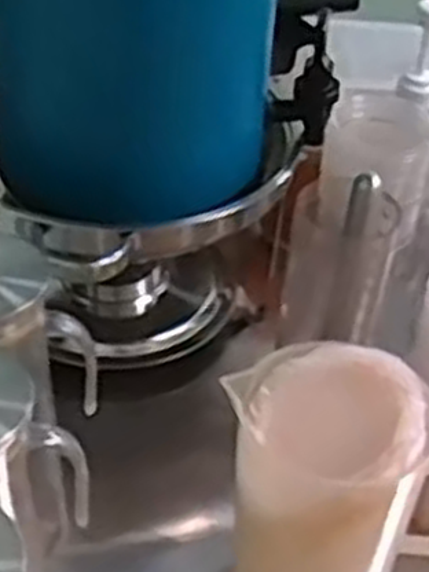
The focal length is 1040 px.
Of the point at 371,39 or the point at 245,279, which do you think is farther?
the point at 371,39

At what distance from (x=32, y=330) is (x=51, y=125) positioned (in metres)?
0.230

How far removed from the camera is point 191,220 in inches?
34.83

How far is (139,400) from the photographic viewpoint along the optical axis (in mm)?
1000

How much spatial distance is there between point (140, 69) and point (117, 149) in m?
0.071

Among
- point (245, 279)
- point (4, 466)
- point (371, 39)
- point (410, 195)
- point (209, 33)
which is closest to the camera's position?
point (4, 466)

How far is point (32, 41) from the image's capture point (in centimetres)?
84.0

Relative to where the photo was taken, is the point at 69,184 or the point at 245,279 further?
the point at 245,279

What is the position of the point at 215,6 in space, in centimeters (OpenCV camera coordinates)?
(0.1, -23.0, 84.7)

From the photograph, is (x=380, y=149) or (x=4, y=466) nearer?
(x=4, y=466)

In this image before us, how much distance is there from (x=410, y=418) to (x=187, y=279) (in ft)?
1.870

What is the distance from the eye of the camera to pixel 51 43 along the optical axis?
84.3 centimetres

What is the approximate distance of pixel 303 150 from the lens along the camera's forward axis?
0.940 m

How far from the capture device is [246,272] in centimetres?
113.0

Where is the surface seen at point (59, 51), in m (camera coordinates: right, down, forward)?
(-0.126, -0.191, 0.847)

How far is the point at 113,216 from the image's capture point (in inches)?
35.61

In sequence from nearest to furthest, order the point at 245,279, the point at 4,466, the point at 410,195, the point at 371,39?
the point at 4,466 → the point at 410,195 → the point at 245,279 → the point at 371,39

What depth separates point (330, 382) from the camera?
2.326 feet

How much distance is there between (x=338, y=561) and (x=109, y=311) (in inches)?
15.74

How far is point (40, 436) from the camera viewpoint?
64.4cm

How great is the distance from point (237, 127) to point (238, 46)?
0.070m

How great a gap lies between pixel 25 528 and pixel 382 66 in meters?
0.883

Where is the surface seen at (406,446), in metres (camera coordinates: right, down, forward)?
(0.124, 0.103, 0.675)
